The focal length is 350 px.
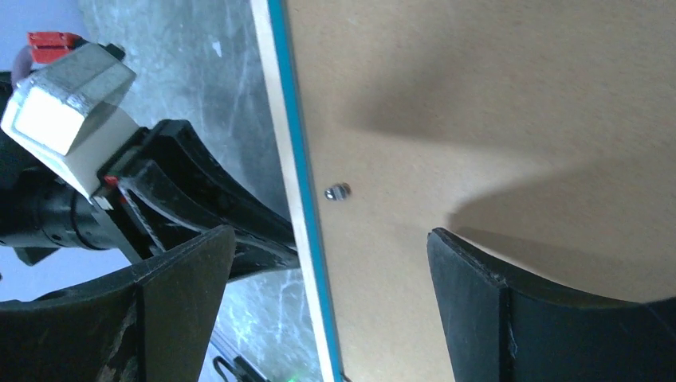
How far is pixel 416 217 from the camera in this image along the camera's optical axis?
0.548 ft

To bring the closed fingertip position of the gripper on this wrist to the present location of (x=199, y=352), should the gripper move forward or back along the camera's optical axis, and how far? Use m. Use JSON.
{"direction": "back", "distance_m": 0.036}

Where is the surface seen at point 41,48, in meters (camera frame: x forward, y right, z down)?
(0.153, -0.135, -0.063)

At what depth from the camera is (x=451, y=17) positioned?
0.405 ft

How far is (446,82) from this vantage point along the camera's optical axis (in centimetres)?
13.2

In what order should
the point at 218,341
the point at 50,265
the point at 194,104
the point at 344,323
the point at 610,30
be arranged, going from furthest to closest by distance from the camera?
the point at 218,341 → the point at 50,265 → the point at 194,104 → the point at 344,323 → the point at 610,30

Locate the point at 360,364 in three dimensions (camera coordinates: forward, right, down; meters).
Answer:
(0.260, 0.012, 0.133)

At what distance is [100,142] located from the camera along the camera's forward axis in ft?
0.595

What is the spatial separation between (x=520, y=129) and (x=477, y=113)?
0.053 ft

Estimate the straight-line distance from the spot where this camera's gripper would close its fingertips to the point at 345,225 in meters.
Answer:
0.058

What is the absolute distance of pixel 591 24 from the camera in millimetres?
99

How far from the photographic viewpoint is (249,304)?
0.418 metres

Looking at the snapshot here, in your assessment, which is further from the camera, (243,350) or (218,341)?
(218,341)

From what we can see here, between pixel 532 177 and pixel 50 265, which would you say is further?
pixel 50 265

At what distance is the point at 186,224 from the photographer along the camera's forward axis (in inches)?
7.84

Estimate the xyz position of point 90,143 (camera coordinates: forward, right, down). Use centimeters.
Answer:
(17.5, -13.0, -2.3)

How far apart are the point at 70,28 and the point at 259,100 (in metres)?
0.389

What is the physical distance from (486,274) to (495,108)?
6.5 centimetres

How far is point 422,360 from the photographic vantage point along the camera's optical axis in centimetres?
20.5

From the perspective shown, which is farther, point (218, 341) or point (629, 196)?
point (218, 341)

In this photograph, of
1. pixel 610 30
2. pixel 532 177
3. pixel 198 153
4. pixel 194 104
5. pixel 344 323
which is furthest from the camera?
pixel 194 104

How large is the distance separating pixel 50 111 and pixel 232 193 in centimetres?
10.0

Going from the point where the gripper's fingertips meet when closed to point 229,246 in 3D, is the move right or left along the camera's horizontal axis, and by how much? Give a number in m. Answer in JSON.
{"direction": "left", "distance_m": 0.042}

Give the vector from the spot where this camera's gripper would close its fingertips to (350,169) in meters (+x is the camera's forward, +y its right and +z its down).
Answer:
(0.037, 0.009, -0.029)

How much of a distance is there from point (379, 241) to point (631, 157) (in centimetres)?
11.8

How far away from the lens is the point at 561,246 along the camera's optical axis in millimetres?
128

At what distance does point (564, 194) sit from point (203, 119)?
286 millimetres
